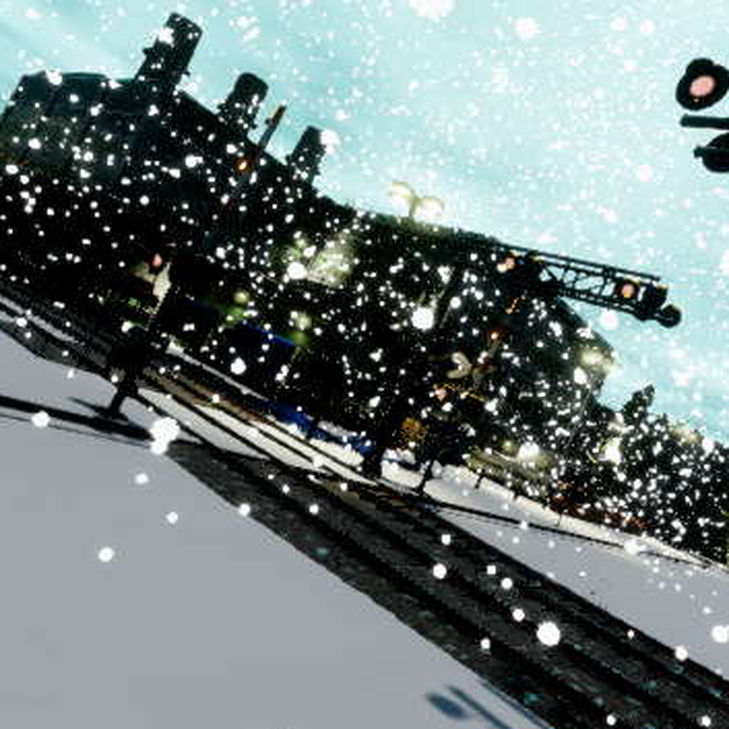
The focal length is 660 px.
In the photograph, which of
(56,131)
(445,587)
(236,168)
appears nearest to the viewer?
(445,587)

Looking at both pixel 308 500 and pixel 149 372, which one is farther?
pixel 149 372

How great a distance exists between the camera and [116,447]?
13.6m

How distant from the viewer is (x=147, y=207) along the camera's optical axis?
44.3 m

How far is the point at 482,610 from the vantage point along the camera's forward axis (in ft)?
39.5

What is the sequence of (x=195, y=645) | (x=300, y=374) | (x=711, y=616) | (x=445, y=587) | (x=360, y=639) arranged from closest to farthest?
(x=195, y=645), (x=360, y=639), (x=445, y=587), (x=711, y=616), (x=300, y=374)

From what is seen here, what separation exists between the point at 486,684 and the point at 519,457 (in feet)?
145

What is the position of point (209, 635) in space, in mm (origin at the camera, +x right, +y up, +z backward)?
(-1531, -2786, -7327)

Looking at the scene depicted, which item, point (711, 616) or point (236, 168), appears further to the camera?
point (236, 168)

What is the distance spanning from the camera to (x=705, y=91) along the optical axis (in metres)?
7.91

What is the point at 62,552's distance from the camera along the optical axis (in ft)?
26.2

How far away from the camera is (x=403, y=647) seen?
29.8 feet

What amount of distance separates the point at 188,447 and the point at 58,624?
913cm

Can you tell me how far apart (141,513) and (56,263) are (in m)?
38.9

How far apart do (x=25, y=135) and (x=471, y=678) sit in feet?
191

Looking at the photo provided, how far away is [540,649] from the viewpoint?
11123mm

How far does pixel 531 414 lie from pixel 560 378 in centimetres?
428

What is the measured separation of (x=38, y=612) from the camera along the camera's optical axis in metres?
6.50

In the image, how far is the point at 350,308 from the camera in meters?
46.5

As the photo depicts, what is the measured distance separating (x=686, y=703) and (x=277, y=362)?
1956 cm

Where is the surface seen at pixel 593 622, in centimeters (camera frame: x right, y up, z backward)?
(529, -585, -1473)

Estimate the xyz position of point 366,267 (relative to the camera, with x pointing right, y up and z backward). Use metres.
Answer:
(0.48, 7.41, -50.06)

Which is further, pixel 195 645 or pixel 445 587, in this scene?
pixel 445 587
